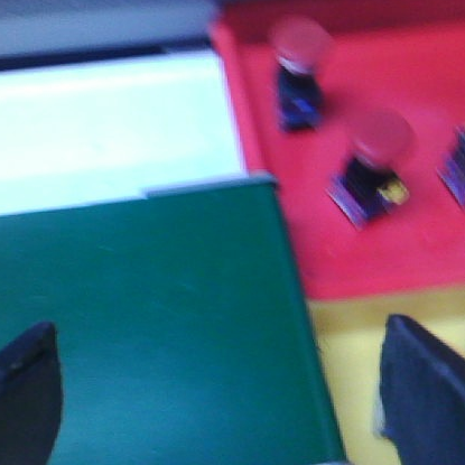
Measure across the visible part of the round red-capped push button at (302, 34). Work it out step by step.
Actual size ≈ 3.4 cm
Opposite edges: (284, 59), (314, 20)
Apparent size = sqrt((314 - 284)^2 + (59 - 20)^2) = 49 px
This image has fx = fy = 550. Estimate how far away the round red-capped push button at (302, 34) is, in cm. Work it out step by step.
Distance = focal length * actual size / apparent size = 550 * 3.4 / 49 = 38.2 cm
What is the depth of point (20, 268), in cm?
29.1
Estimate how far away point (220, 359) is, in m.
0.27
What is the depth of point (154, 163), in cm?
41.2
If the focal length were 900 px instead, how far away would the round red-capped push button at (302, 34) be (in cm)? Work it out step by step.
Distance = focal length * actual size / apparent size = 900 * 3.4 / 49 = 62.4 cm
